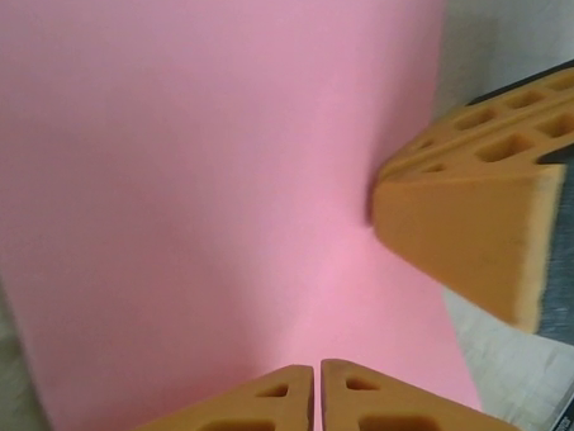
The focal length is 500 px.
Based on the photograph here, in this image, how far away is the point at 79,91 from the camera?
0.062 m

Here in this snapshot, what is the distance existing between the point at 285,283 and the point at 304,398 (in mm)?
30

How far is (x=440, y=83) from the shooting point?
11.9 centimetres

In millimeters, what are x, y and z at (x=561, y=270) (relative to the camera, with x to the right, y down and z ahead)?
(52, 10, 91)

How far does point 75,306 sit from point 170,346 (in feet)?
0.067

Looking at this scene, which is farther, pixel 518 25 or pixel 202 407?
pixel 518 25

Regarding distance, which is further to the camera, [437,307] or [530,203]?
[437,307]

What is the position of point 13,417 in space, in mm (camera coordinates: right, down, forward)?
(-38, 28, 71)

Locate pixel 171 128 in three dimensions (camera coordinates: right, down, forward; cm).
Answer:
(-1.7, -1.3, 7.3)

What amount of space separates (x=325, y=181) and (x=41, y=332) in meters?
0.057

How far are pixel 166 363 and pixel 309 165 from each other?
44 millimetres

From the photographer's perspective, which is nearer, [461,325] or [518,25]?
[518,25]

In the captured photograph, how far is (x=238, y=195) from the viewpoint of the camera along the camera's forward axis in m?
0.086

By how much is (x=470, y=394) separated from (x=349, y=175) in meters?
0.162

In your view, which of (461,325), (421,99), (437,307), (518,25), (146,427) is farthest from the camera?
(461,325)

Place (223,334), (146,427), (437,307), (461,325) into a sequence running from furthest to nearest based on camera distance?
(461,325) > (437,307) > (223,334) > (146,427)

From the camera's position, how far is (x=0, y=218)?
0.061 metres

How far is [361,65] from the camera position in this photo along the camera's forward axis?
0.097m

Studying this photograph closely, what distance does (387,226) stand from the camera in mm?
111

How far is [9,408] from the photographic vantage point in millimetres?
70

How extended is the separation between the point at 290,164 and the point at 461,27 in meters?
0.061

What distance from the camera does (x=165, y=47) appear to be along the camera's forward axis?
6.8 centimetres

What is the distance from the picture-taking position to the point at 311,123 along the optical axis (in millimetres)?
93
